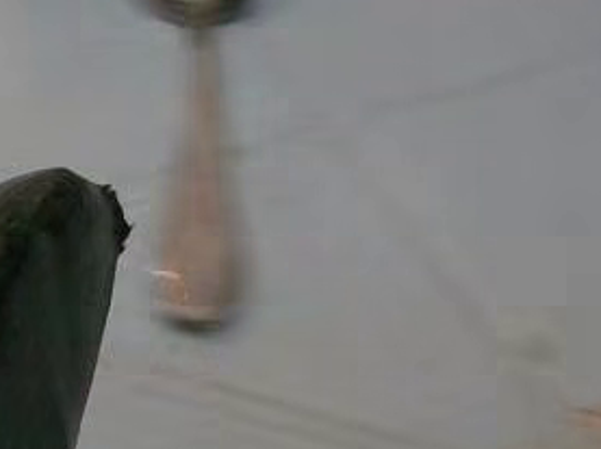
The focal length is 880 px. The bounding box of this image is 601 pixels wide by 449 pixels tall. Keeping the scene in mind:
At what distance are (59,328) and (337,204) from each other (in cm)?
11.5

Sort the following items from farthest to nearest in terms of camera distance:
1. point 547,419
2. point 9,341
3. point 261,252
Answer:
point 261,252 → point 547,419 → point 9,341

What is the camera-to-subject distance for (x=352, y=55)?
248 millimetres

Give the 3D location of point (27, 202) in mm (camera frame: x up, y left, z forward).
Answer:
(2, 26, 85)

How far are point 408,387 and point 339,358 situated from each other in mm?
14

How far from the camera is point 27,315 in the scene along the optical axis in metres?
0.076

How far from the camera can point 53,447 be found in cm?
8.3

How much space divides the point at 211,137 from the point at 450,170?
0.057 metres

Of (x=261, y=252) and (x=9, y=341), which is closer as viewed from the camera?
(x=9, y=341)

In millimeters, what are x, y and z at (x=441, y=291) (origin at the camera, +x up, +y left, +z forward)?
(-13, -29, 176)

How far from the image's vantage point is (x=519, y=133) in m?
0.223

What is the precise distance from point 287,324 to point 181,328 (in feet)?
0.065

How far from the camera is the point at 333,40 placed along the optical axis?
0.835ft

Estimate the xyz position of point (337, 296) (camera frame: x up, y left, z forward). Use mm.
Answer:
(-14, -7, 174)

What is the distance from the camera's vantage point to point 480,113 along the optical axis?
0.750ft

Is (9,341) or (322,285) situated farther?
(322,285)

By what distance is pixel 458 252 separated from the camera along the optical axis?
186 millimetres

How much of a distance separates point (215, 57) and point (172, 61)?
0.039 feet

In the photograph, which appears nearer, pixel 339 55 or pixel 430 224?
pixel 430 224

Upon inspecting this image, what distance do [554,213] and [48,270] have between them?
0.143 metres

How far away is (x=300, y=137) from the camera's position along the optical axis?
213 millimetres

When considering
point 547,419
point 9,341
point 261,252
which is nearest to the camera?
point 9,341

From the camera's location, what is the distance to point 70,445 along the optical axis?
0.290ft
